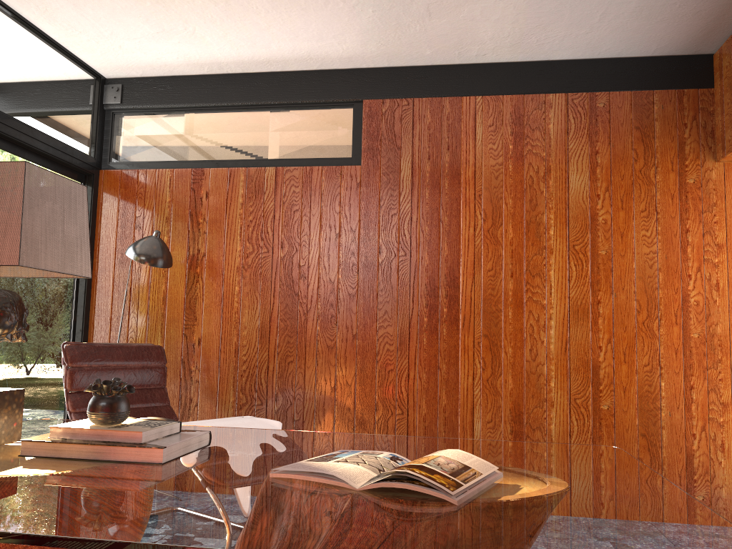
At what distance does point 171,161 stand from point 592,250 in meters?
2.61

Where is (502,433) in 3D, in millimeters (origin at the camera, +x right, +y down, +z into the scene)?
(754, 881, 3510)

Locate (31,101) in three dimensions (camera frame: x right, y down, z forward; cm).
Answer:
(-181, -94, 343)

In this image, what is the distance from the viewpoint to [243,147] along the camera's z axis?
13.0 feet

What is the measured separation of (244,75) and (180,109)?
0.47 meters

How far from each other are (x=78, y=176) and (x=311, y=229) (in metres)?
1.50

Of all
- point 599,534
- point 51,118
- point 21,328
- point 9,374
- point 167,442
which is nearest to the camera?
point 599,534

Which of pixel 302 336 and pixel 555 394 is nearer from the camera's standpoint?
pixel 555 394

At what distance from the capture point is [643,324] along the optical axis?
3456mm

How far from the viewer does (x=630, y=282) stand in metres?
3.49

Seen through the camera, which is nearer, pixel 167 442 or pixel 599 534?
pixel 599 534

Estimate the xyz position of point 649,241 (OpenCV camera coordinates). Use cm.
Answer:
(156, -18, 350)

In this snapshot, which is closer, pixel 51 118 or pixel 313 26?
pixel 313 26

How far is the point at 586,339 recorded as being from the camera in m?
3.49

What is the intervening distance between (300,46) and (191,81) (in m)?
0.85

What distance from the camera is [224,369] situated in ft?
12.4

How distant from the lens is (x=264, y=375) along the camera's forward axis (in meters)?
3.74

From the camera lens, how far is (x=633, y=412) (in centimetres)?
342

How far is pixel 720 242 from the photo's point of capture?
135 inches

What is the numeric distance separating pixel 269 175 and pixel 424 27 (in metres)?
1.25

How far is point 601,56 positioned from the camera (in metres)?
3.62

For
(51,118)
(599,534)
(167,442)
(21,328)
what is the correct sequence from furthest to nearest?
(51,118) > (21,328) > (167,442) > (599,534)

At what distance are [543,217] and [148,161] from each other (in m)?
2.47
